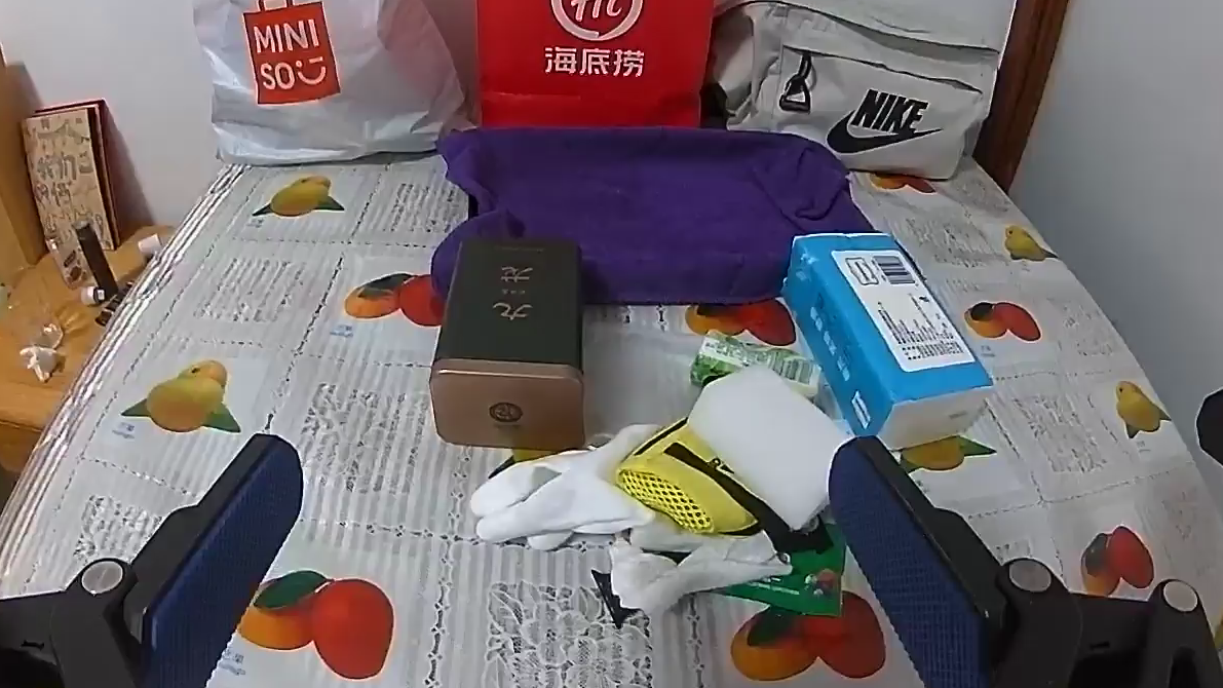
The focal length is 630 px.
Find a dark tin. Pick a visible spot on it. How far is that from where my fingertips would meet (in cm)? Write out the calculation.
Where the fingertips would meet: pixel (566, 424), depth ≈ 13.1 cm
Dark tin: pixel (512, 339), depth ≈ 33.4 cm
Ahead = object depth - fingertip depth = 33.4 - 13.1 = 20.3 cm
Right of the fingertips ≈ -2.9 cm
Down from the fingertips ≈ 0.8 cm
Total distance = sqrt(ahead^2 + right^2 + down^2) = sqrt(20.3^2 + (-2.9)^2 + 0.8^2) = 20.5 cm
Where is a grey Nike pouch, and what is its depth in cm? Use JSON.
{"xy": [862, 82], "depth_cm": 58.5}
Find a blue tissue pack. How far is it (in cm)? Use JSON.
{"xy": [882, 334], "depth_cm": 35.4}
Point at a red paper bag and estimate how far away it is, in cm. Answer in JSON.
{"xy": [595, 0], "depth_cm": 55.5}
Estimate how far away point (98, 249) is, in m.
0.636
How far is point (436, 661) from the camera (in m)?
0.245
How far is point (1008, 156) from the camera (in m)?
0.748
